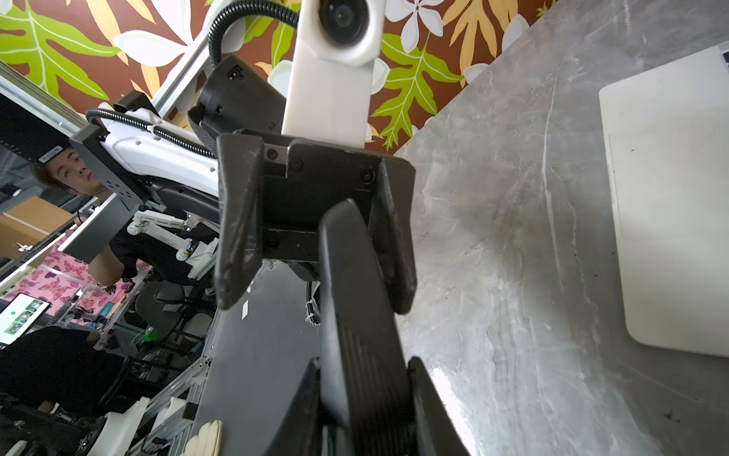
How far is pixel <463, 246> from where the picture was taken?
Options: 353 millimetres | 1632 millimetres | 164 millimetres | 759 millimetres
353 millimetres
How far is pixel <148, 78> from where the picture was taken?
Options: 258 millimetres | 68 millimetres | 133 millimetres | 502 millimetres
502 millimetres
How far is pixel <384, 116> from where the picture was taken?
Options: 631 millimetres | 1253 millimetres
631 millimetres
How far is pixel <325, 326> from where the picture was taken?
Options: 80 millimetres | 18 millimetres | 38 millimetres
80 millimetres
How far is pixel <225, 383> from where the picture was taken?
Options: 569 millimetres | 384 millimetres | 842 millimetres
569 millimetres
